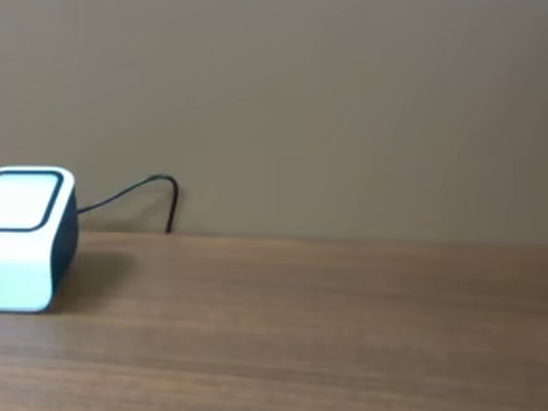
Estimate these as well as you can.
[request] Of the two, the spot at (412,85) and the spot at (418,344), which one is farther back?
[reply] the spot at (412,85)
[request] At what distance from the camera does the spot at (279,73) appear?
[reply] 57.9 centimetres
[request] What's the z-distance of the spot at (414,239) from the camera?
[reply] 63.2 centimetres
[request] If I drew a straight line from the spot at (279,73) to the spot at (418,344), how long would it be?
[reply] 26.7 centimetres
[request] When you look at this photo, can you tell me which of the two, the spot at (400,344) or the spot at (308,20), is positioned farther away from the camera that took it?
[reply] the spot at (308,20)
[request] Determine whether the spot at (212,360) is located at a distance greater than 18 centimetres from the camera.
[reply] yep
